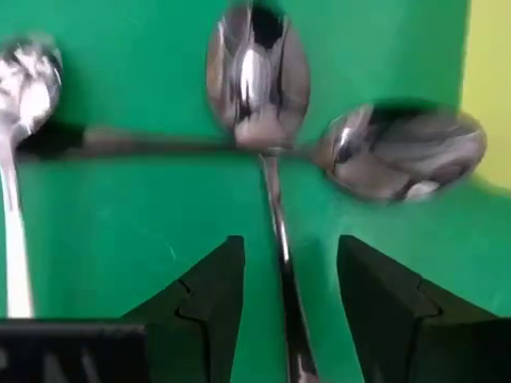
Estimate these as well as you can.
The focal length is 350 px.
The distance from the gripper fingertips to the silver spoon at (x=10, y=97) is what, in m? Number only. 0.111
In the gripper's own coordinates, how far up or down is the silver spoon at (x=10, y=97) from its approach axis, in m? up: 0.045
